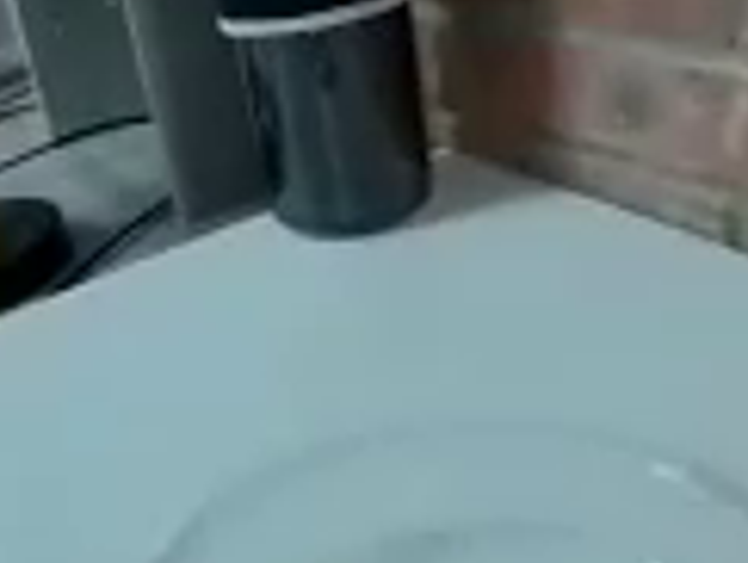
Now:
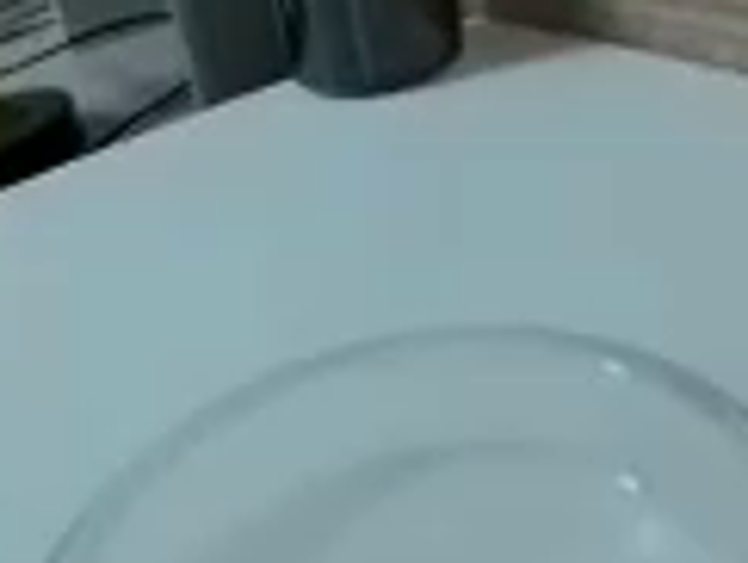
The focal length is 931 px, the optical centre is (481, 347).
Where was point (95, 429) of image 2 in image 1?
out of view
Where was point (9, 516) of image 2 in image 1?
out of view
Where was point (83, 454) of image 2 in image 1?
out of view
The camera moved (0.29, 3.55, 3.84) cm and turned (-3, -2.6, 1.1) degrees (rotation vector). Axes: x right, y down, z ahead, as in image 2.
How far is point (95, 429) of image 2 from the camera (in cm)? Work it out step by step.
Match in image 1: out of view, so can't triangulate
Depth by eye ≈ 23.0 cm
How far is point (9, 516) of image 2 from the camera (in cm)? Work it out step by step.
Match in image 1: out of view, so can't triangulate
Depth by eye ≈ 20.6 cm
